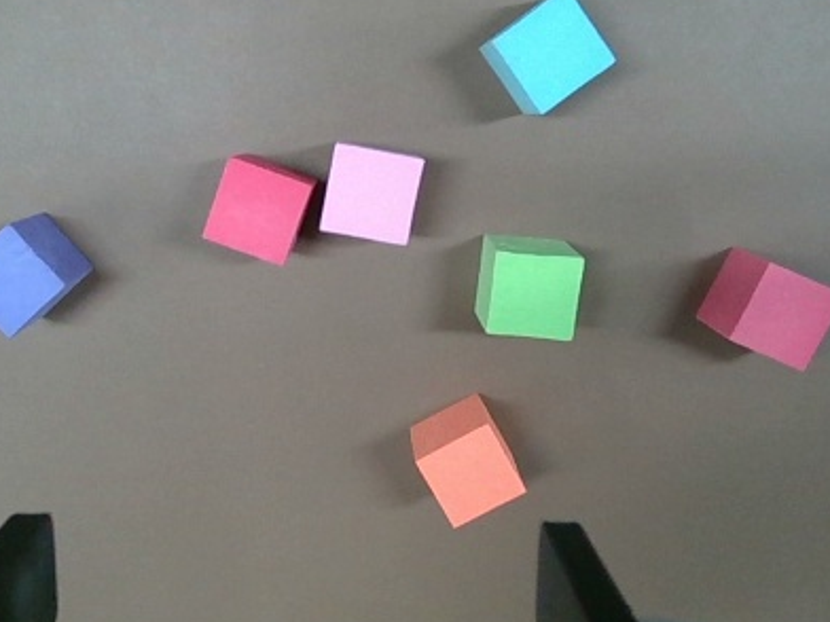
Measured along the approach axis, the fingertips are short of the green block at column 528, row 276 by forty centimetres.
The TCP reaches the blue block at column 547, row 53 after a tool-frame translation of fourteen centimetres to the right, sixteen centimetres up and thirty-eight centimetres forward.
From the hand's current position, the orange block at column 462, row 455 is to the right.
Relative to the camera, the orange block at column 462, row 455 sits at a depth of fifty-eight centimetres.
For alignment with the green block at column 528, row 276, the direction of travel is right.
